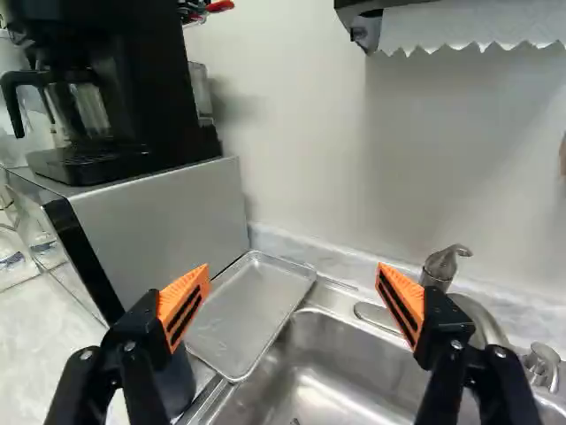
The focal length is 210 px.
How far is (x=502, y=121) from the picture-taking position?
1.094 ft

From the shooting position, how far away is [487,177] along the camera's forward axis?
371mm

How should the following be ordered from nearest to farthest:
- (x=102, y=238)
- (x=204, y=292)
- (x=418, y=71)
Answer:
(x=204, y=292)
(x=102, y=238)
(x=418, y=71)

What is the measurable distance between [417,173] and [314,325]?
40.5cm

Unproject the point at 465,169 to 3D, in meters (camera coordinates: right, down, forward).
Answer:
(0.322, -0.095, 0.382)

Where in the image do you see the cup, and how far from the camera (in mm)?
[175, 385], 292 mm

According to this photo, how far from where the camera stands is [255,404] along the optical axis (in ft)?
1.351

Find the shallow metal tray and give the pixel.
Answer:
[251, 310]

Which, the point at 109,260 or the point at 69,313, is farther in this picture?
the point at 69,313

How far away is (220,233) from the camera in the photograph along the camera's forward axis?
54.3 cm

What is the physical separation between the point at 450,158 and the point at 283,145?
35.8cm

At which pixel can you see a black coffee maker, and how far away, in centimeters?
[105,97], 36.1 centimeters

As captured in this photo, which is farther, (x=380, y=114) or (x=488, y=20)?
(x=380, y=114)

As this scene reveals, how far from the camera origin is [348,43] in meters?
0.389

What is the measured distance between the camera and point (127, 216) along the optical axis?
0.340 m

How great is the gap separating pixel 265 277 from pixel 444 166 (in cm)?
49.1

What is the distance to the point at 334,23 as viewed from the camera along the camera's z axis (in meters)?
0.386

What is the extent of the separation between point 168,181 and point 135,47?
0.701 ft

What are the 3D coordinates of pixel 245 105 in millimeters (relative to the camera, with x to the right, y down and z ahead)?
(-118, -299, 542)

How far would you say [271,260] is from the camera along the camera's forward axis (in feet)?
2.099
